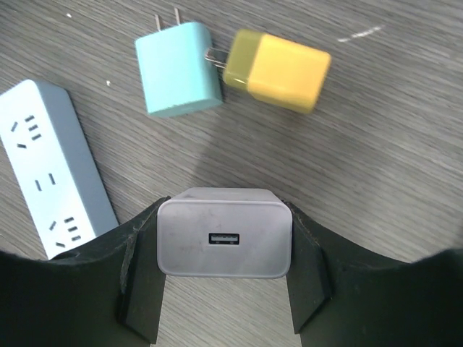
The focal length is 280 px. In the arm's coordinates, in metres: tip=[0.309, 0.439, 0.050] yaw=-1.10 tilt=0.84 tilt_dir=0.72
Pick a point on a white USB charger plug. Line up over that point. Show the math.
White USB charger plug: pixel (224, 233)
Going straight down, the gripper lands at: (227, 207)
Error right in the image ≈ 0.010 m
Error up in the image ≈ -0.002 m
Image right, in the arm's axes = (cos(yaw), sin(yaw)) = (cos(-1.10), sin(-1.10)) = (0.454, -0.891)
Image up, in the arm's axes = (-sin(yaw), cos(yaw)) = (0.891, 0.454)
Move = error right × image right + error up × image up = 0.010 × (0.454, -0.891) + (-0.002) × (0.891, 0.454) = (0.003, -0.010) m
Target = tip + move = (0.309, 0.439) + (0.003, -0.010) = (0.312, 0.429) m
Distance to move = √(0.003² + (-0.010)²) = 0.010 m
Lined up before the move (within 0.02 m)? 0.010 < 0.02, so yes
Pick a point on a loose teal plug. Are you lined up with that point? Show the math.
Loose teal plug: pixel (179, 69)
Going straight down, the gripper lands at: (227, 207)
Error right in the image ≈ -0.027 m
Error up in the image ≈ 0.073 m
Image right, in the arm's axes = (cos(yaw), sin(yaw)) = (cos(-1.10), sin(-1.10)) = (0.454, -0.891)
Image up, in the arm's axes = (-sin(yaw), cos(yaw)) = (0.891, 0.454)
Move = error right × image right + error up × image up = -0.027 × (0.454, -0.891) + 0.073 × (0.891, 0.454) = (0.053, 0.057) m
Target = tip + move = (0.309, 0.439) + (0.053, 0.057) = (0.362, 0.496) m
Distance to move = √(0.053² + 0.057²) = 0.078 m
Lined up (within 0.02 m)? 0.078 ≥ 0.02, so no
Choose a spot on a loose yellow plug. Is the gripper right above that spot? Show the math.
Loose yellow plug: pixel (283, 70)
Going straight down, the gripper lands at: (227, 207)
Error right in the image ≈ 0.030 m
Error up in the image ≈ 0.065 m
Image right, in the arm's axes = (cos(yaw), sin(yaw)) = (cos(-1.10), sin(-1.10)) = (0.454, -0.891)
Image up, in the arm's axes = (-sin(yaw), cos(yaw)) = (0.891, 0.454)
Move = error right × image right + error up × image up = 0.030 × (0.454, -0.891) + 0.065 × (0.891, 0.454) = (0.072, 0.003) m
Target = tip + move = (0.309, 0.439) + (0.072, 0.003) = (0.381, 0.442) m
Distance to move = √(0.072² + 0.003²) = 0.072 m
Lined up (within 0.02 m)? 0.072 ≥ 0.02, so no
